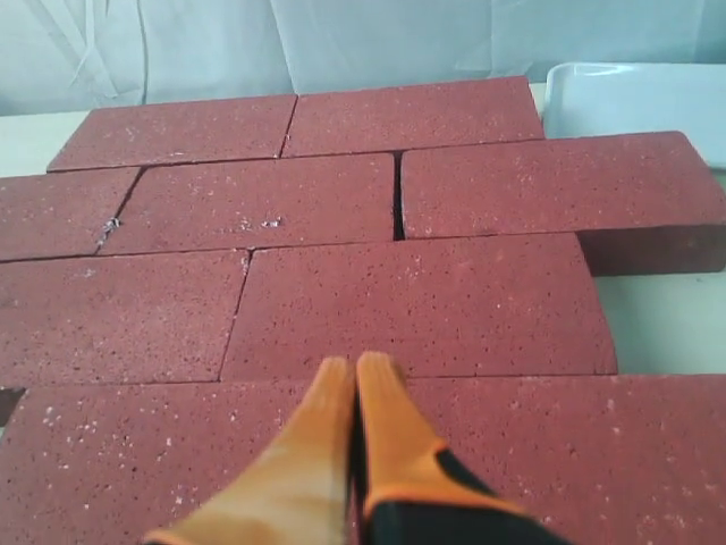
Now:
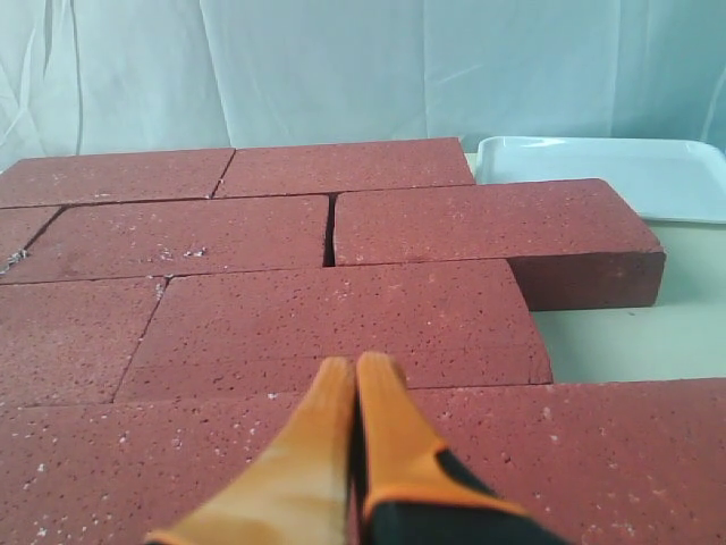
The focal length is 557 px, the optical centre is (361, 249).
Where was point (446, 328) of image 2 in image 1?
[514, 312]
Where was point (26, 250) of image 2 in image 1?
[118, 218]
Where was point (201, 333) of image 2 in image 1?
[287, 311]
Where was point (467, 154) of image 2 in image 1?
[535, 88]
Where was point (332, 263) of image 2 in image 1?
[402, 237]
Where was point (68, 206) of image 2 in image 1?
[147, 166]
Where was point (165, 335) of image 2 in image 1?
[255, 313]
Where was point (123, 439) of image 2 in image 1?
[233, 418]
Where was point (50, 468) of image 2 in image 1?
[176, 442]
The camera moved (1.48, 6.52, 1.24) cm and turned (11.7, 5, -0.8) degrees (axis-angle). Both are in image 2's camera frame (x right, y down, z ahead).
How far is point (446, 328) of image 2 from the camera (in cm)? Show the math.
Same point in image 1: (514, 312)
Lens distortion: small
Without the rotation = (514, 312) rotated by (-11.7, -5, 0.8) degrees = (467, 431)
Shift in y = 431 - 328 = 103 px
Pixels from centre = 431 - 249 = 182 px
Depth = (focal length · move down - pixels from centre · move ahead) / shift = (557 · 6.52 - 182 · 1.24) / 103 = (3631.64 - 225.68) / 103 = 3405.96 / 103 = 33.1 cm
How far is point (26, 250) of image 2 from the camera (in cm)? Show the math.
Same point in image 1: (118, 218)
Lens distortion: small
Without the rotation = (118, 218) rotated by (-11.7, -5, 0.8) degrees = (55, 330)
Shift in y = 330 - 250 = 80 px
Pixels from centre = 330 - 249 = 81 px
Depth = (focal length · move down - pixels from centre · move ahead) / shift = (557 · 6.52 - 81 · 1.24) / 80 = (3631.64 - 100.44) / 80 = 3531.2 / 80 = 44.1 cm
